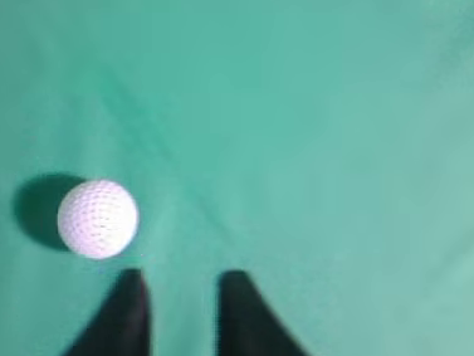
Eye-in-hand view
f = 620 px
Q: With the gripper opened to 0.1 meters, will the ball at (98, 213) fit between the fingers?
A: yes
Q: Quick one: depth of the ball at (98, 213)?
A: 0.311 meters
